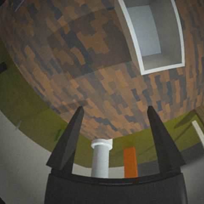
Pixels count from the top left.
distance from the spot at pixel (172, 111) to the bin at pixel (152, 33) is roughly 225 mm
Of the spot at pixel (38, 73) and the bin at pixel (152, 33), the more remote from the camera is the spot at pixel (38, 73).
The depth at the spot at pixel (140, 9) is 89 mm.
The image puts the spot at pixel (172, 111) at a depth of 222 mm.
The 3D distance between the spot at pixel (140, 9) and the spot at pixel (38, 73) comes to 257 mm.
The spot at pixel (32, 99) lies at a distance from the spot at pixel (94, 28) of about 1815 mm.
